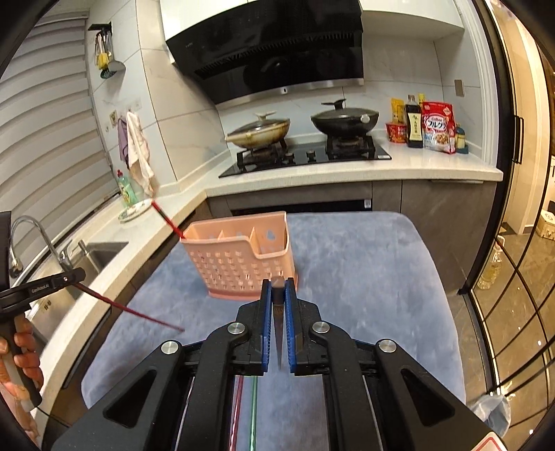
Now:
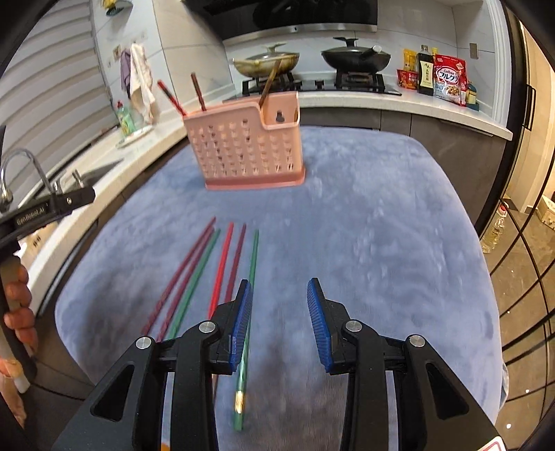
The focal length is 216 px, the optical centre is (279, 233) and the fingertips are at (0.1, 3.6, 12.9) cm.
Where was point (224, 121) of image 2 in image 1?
[220, 250]
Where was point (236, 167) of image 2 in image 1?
[235, 283]
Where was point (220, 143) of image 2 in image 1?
[218, 265]
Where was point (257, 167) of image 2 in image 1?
[253, 284]
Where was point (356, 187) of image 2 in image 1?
[343, 295]
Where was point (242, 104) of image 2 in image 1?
[234, 237]
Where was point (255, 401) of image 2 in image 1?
out of view
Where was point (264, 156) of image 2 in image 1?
[258, 277]
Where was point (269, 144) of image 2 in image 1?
[262, 268]
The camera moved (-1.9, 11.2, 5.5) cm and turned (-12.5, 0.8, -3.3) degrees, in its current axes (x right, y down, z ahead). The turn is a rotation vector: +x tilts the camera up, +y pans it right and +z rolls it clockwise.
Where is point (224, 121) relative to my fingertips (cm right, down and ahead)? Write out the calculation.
Same point in image 1: (220, 250)
Lens distortion: too large to triangulate
Depth ≈ 28.0 cm
Right of the camera ≈ -8.1 cm
Down from the camera ≈ -16.5 cm
Offset = (right, down, depth) - fingertips = (-8.1, -16.5, 28.0) - (0.1, 3.6, 12.9) = (-8.2, -20.1, 15.1) cm
Between the fingers? no
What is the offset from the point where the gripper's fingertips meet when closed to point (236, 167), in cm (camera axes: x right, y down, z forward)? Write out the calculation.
Same point in image 1: (235, 283)
Lens distortion: too large to triangulate
Depth ≈ 33.8 cm
Right of the camera ≈ -7.0 cm
Down from the camera ≈ -10.8 cm
Offset = (right, down, depth) - fingertips = (-7.0, -10.8, 33.8) - (0.1, 3.6, 12.9) = (-7.1, -14.4, 20.9) cm
Between the fingers? no
